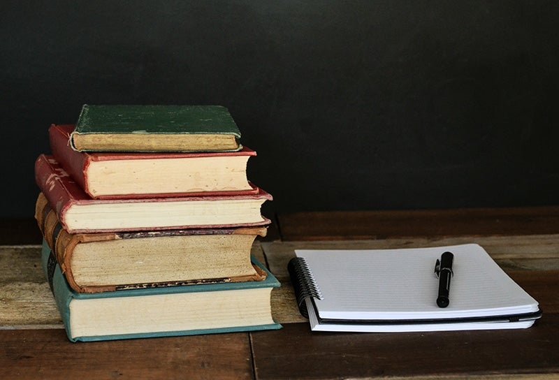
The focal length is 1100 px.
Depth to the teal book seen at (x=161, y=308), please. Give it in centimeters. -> 81.4
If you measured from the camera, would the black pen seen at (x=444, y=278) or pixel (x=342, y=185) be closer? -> black pen seen at (x=444, y=278)
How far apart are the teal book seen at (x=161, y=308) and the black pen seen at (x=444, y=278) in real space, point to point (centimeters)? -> 22.9
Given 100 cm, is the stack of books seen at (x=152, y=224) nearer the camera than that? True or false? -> True
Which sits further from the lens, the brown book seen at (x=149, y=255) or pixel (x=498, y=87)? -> pixel (x=498, y=87)
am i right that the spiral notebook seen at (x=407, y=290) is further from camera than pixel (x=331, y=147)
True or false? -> False
